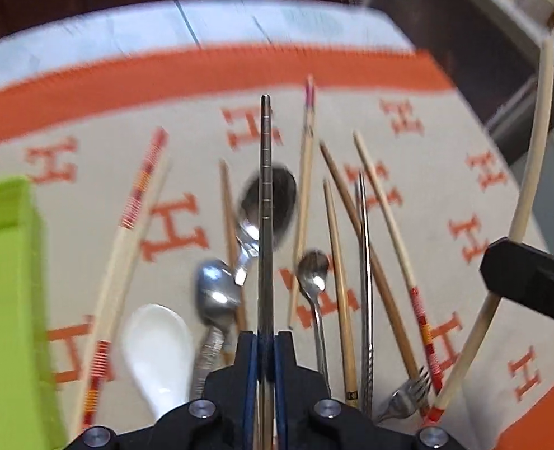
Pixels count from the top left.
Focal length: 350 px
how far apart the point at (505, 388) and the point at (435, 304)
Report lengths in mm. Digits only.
111
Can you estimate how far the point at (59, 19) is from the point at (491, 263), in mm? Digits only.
965
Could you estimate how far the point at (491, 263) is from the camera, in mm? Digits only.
90
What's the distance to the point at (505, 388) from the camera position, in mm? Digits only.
228
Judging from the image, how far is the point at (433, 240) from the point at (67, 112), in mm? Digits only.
336
